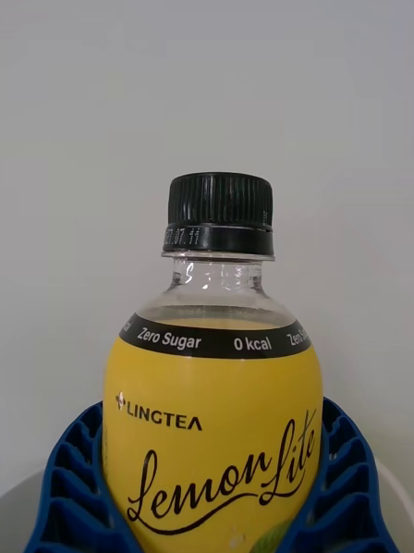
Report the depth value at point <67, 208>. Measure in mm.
323
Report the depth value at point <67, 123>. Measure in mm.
318
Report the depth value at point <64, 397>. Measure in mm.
337
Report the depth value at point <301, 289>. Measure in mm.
275
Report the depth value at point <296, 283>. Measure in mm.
276
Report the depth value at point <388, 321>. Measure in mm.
266
